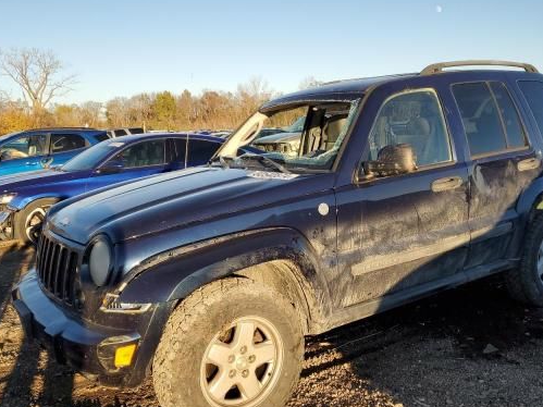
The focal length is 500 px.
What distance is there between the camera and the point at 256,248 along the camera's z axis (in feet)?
9.19

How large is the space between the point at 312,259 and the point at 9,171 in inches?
346

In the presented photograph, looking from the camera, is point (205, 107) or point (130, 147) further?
point (205, 107)

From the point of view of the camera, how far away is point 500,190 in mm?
3880

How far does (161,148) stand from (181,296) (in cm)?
579

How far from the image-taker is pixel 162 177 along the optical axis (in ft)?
12.7

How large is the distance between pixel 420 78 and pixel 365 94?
53 cm

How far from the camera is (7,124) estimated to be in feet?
145

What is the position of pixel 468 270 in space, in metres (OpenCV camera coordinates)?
(1.52, 0.52, 3.80)

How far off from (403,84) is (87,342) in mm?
2640

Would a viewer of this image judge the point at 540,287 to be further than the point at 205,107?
No

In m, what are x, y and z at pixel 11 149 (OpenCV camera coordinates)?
(-5.24, -1.09, 10.43)

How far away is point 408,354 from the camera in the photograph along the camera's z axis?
12.1ft

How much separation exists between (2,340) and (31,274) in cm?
123

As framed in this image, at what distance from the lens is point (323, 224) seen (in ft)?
10.0

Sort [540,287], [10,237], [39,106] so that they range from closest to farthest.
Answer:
[540,287] → [10,237] → [39,106]

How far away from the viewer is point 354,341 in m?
3.97

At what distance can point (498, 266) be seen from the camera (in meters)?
3.99

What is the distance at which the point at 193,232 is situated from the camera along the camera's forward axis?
2725mm

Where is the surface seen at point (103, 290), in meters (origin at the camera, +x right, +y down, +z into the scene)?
(-0.85, 0.44, 2.60)

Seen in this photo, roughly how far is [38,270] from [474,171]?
3.17 metres

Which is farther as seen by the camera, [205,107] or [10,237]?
[205,107]

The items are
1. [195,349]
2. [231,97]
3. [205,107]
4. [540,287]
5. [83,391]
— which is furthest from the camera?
[231,97]
